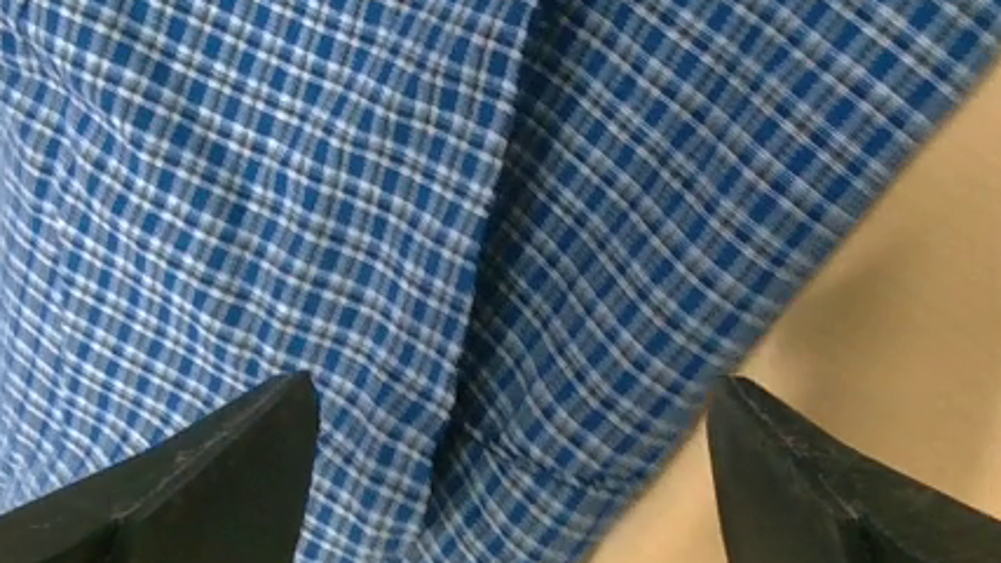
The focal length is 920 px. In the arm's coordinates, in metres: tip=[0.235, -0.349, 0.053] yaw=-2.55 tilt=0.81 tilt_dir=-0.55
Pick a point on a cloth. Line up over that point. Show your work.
Cloth: pixel (448, 66)
Spot straight below the gripper: (567, 358)
Offset right in the image ≈ -0.017 m
Offset up in the image ≈ 0.052 m
Image right, in the arm's axes = (cos(yaw), sin(yaw)) = (cos(-2.55), sin(-2.55)) = (-0.830, -0.558)
Image up, in the arm's axes = (-sin(yaw), cos(yaw)) = (0.558, -0.830)
Move = offset right · image right + offset up · image up = -0.017 · (-0.830, -0.558) + 0.052 · (0.558, -0.830) = (0.043, -0.034) m
Target = tip + move = (0.235, -0.349) + (0.043, -0.034) = (0.278, -0.383) m
Distance to move = √(0.043² + (-0.034)²) = 0.055 m
Lined up before moving (within 0.02 m)? 0.055 ≥ 0.02, so no
